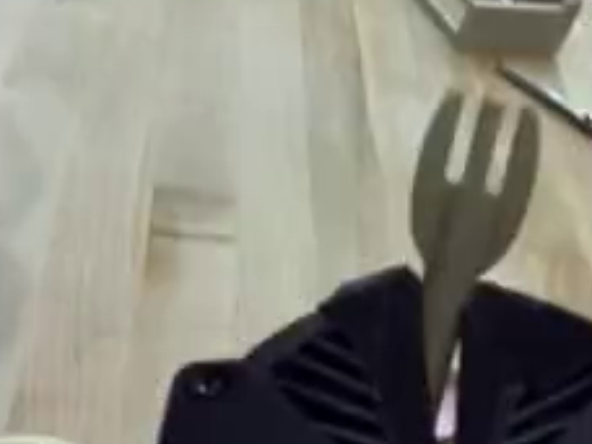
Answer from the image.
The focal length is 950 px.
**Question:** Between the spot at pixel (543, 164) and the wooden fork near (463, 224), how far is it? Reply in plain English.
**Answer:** Straight-line distance, the wooden fork near (463, 224) to the spot at pixel (543, 164): 0.497 m.

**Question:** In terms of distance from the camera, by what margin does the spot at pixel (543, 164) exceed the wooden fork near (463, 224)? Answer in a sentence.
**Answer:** Taking the wooden fork near (463, 224) as the reference, the spot at pixel (543, 164) is farther away by 0.474 m.

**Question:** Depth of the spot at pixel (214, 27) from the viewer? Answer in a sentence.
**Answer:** Along the camera's viewing axis, the spot at pixel (214, 27) is 0.692 m out.

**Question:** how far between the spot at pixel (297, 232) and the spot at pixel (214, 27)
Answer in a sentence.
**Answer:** Measured point to point, the spot at pixel (297, 232) and the spot at pixel (214, 27) are 0.213 m apart.

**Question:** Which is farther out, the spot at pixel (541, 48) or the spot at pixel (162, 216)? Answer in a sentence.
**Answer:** Looking at the spot at pixel (541, 48) and the spot at pixel (162, 216), the one further back is the spot at pixel (541, 48).

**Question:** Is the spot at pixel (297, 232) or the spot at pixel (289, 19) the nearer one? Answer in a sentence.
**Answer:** Of the spot at pixel (297, 232) and the spot at pixel (289, 19), nearest the camera position is the spot at pixel (297, 232).

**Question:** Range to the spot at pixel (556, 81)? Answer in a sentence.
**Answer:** The spot at pixel (556, 81) has a depth from the camera of 0.773 m.

